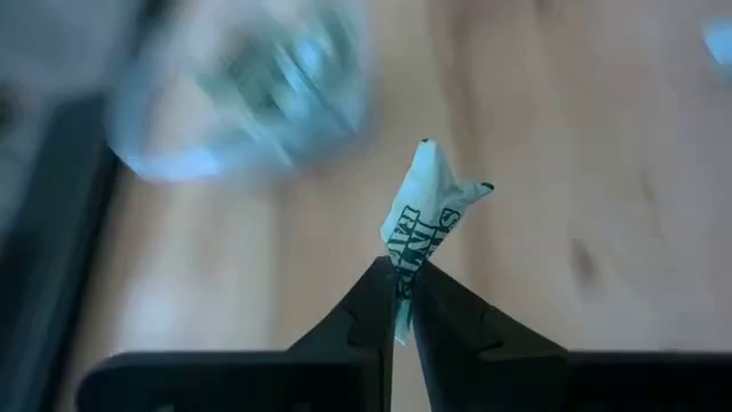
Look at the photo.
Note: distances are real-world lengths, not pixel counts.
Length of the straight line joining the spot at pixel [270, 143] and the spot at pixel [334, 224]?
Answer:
~52 mm.
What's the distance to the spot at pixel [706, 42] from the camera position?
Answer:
~159 mm.
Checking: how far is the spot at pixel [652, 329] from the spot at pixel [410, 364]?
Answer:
~92 mm.
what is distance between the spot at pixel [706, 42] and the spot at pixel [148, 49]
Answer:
~348 mm.
